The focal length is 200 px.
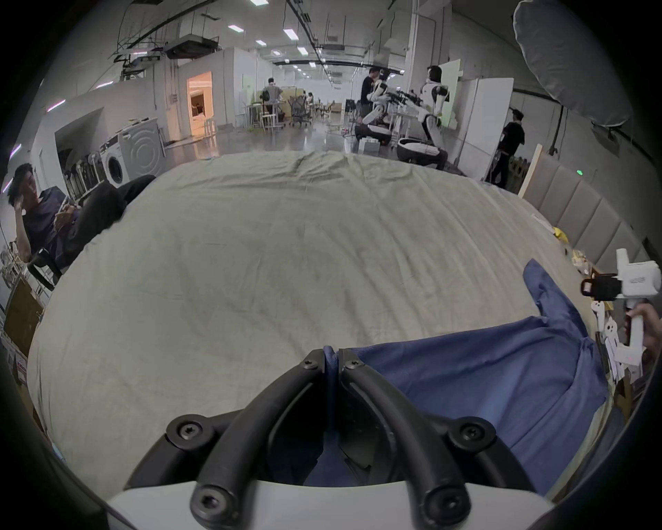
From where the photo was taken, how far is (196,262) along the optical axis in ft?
0.849

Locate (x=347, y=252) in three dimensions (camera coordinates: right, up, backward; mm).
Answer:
(24, 20, -292)

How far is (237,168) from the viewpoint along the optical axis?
550 millimetres

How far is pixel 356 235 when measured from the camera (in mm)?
326

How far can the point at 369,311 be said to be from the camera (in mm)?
225

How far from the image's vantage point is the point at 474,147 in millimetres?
2069

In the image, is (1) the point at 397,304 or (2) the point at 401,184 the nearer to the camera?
(1) the point at 397,304

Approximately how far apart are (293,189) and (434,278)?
35.7 cm

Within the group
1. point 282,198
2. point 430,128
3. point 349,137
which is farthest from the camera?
point 349,137

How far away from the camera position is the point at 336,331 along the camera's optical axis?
0.672ft

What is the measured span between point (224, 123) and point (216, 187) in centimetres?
653.0

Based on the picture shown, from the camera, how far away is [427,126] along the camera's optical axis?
198.6 cm

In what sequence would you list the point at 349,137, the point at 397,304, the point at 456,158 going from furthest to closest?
1. the point at 349,137
2. the point at 456,158
3. the point at 397,304

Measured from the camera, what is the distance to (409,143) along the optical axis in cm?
218.5

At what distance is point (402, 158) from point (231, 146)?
3143 millimetres

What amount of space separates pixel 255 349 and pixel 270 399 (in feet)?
0.453

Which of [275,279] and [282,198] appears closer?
[275,279]

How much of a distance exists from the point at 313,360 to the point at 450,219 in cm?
45.8

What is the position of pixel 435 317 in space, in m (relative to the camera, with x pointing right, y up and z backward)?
(0.134, -0.066, -0.223)

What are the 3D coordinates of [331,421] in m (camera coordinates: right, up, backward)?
(0.000, -0.082, -0.082)

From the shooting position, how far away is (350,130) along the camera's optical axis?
381.3 centimetres

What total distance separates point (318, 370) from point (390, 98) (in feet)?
12.041

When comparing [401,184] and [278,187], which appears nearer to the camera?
[278,187]
